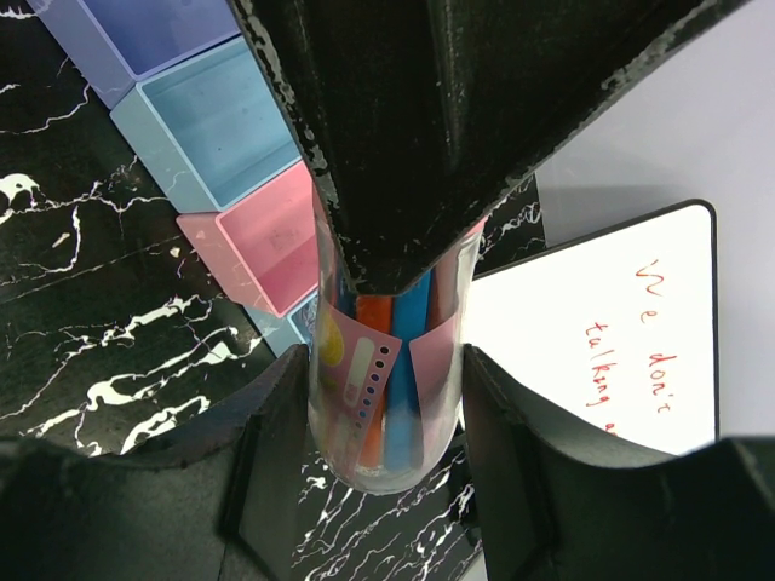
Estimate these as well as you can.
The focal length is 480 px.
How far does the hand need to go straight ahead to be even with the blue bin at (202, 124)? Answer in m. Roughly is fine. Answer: Roughly 0.21 m
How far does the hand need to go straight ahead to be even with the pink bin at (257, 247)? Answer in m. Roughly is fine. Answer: Roughly 0.18 m
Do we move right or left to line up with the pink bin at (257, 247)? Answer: Left
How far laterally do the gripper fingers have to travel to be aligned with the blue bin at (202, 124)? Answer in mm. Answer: 125 mm to the left
